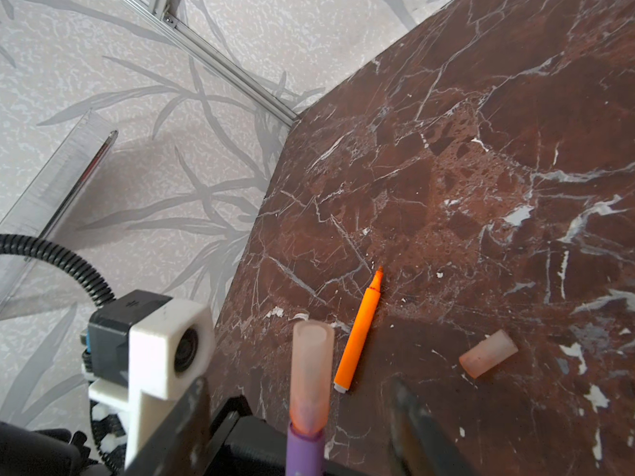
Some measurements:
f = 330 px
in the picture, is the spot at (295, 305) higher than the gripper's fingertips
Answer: Yes.
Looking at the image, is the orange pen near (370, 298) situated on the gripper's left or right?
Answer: Right.
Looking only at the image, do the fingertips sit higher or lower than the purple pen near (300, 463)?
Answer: Higher.
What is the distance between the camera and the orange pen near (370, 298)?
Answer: 33.4 cm.
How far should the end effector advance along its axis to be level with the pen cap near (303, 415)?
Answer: 0.6 cm.
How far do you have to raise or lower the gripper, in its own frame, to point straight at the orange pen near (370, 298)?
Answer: Down 14.3 cm.
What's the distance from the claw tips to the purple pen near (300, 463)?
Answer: 3.7 cm.
